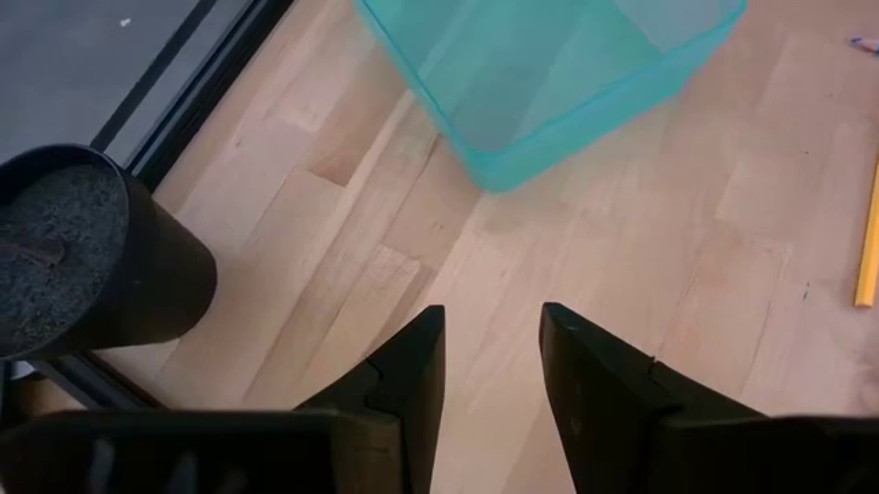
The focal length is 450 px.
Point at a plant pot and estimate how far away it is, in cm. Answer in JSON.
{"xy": [144, 301], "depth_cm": 24.6}
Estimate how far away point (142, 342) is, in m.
0.278
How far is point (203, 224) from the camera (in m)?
0.337
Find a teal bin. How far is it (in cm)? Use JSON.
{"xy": [532, 73], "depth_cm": 33.4}
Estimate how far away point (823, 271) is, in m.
0.261
